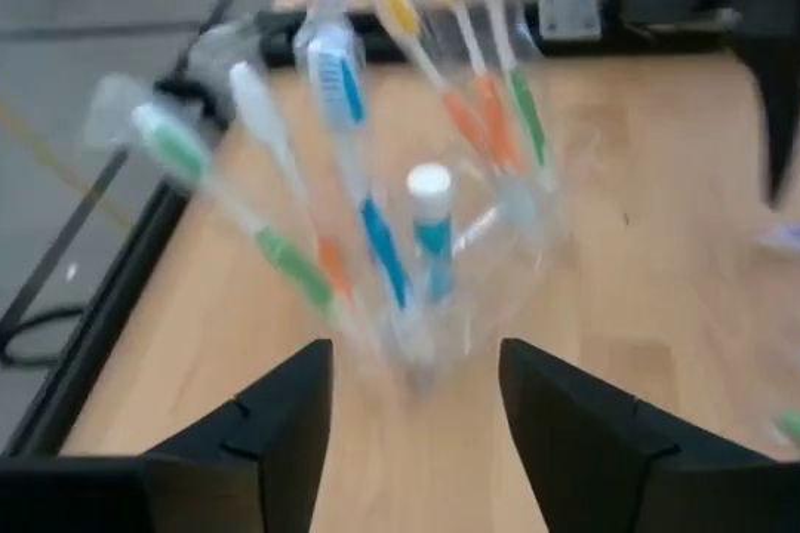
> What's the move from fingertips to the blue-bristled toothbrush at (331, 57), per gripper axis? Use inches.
I'd say 0.9 inches to the left, 2.7 inches up and 3.3 inches forward.
